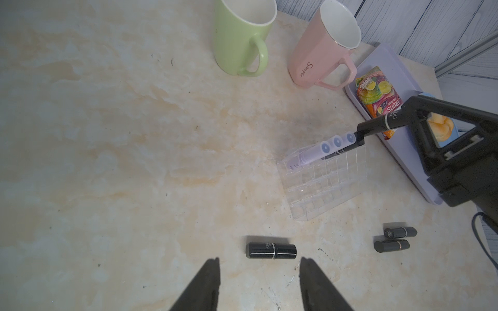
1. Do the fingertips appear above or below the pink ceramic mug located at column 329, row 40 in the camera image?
below
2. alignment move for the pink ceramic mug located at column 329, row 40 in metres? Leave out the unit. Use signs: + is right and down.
[0.109, -0.125]
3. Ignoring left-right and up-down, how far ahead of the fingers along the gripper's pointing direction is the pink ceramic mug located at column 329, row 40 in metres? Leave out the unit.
0.241
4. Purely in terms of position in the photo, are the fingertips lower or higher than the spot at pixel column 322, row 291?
higher
